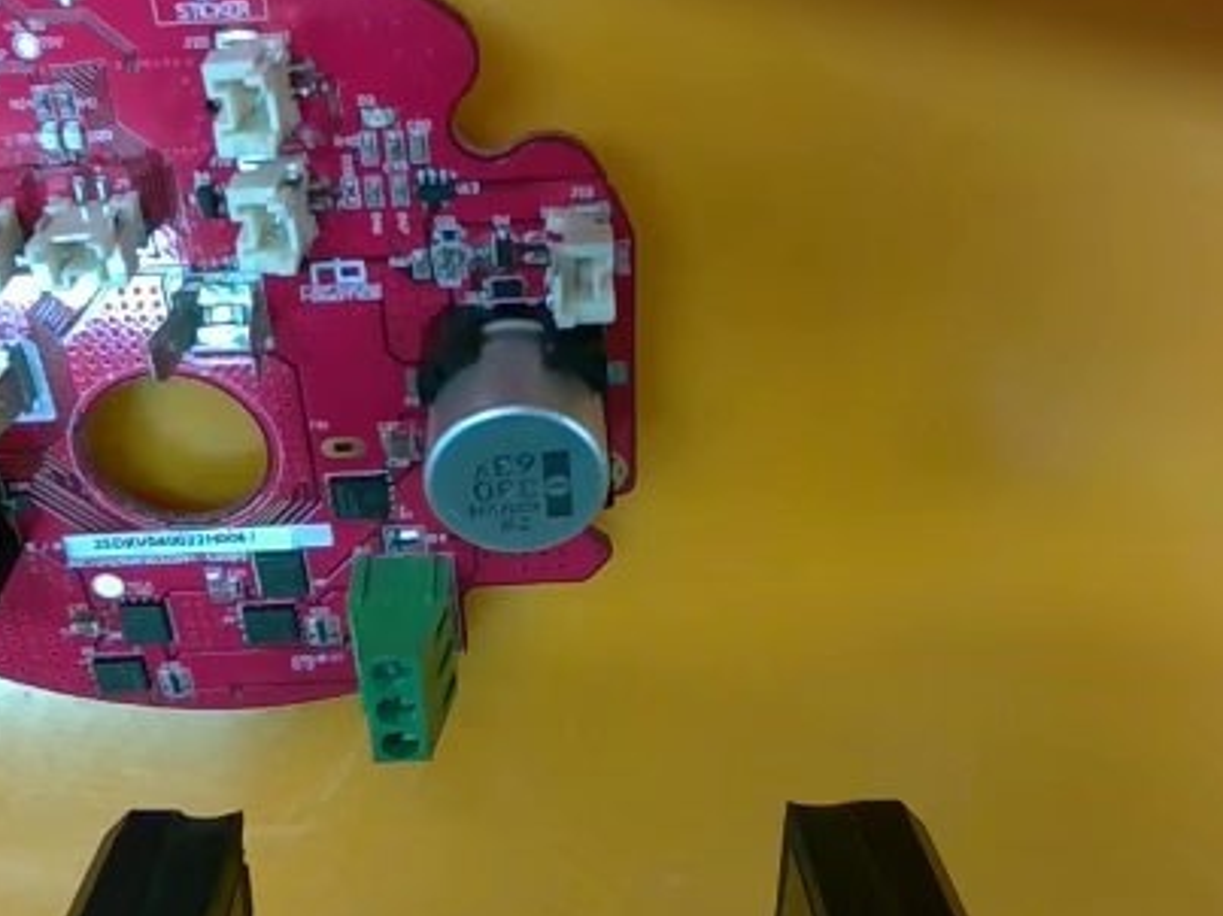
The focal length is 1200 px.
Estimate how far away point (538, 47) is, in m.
0.112
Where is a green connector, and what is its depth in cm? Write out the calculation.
Pixel: (405, 629)
Edges: (403, 556), (403, 759)
Apparent span = 759 - 556 = 203 px
True span ≈ 2.1 cm
Depth = focal length · true span / apparent span = 1200 · 2.1 / 203 = 12.4 cm
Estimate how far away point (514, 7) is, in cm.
11.1
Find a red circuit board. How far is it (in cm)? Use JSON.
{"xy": [377, 77], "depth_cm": 10.0}
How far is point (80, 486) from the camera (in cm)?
12.2
